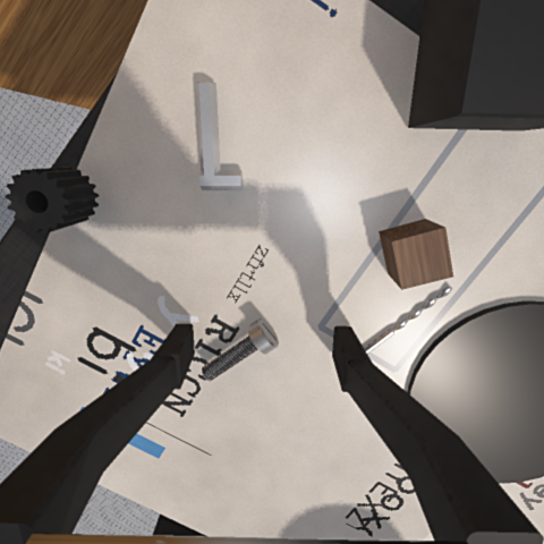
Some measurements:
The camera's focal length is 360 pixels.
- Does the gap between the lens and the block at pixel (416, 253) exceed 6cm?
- yes
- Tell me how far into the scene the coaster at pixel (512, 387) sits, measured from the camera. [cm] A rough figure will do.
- The depth is 17cm.
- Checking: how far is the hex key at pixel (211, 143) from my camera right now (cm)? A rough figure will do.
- 14cm from the camera.
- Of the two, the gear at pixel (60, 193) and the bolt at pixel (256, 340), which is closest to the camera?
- The gear, by the look of it.
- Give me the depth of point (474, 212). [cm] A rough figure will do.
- Roughly 15cm.
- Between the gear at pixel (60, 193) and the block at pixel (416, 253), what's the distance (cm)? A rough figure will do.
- Looks like 13cm.
